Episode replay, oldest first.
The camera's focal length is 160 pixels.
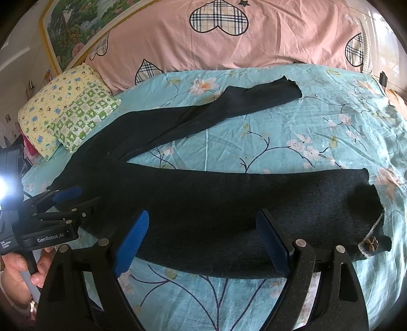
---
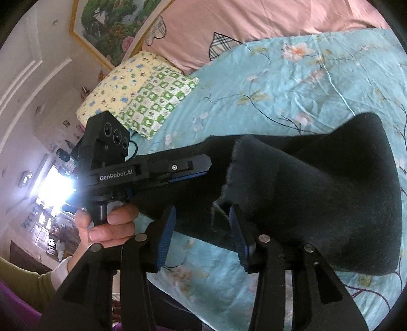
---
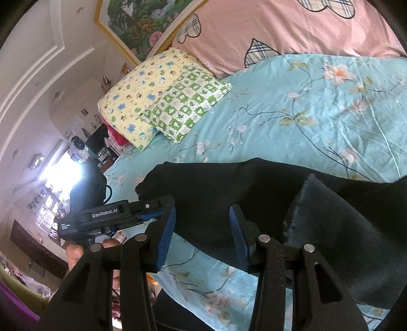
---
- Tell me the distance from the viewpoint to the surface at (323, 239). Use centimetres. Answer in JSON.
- {"result_cm": 9.2}
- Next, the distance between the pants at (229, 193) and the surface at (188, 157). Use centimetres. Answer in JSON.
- {"result_cm": 23.3}
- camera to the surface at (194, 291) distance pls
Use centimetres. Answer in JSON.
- {"result_cm": 17.1}
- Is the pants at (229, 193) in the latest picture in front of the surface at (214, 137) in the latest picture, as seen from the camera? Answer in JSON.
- {"result": true}
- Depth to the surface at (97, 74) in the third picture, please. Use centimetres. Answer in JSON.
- {"result_cm": 206.6}
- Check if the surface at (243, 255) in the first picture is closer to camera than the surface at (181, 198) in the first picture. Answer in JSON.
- {"result": true}
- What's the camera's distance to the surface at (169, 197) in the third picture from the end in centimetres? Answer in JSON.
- {"result_cm": 18.8}
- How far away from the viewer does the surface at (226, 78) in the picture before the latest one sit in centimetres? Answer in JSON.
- {"result_cm": 45.4}
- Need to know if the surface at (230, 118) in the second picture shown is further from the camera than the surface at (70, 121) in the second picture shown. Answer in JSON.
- {"result": false}
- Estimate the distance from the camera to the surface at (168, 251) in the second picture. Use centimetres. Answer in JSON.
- {"result_cm": 20.5}
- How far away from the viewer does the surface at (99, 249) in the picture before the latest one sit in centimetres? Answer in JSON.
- {"result_cm": 6.5}
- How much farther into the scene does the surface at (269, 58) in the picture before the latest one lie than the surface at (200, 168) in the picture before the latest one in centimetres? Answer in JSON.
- {"result_cm": 19.0}
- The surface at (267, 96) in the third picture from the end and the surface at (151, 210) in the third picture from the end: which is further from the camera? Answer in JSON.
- {"result": "surface at (267, 96) in the third picture from the end"}
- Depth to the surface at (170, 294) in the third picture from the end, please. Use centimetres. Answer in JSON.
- {"result_cm": 10.9}
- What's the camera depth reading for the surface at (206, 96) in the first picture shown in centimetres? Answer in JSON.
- {"result_cm": 41.3}
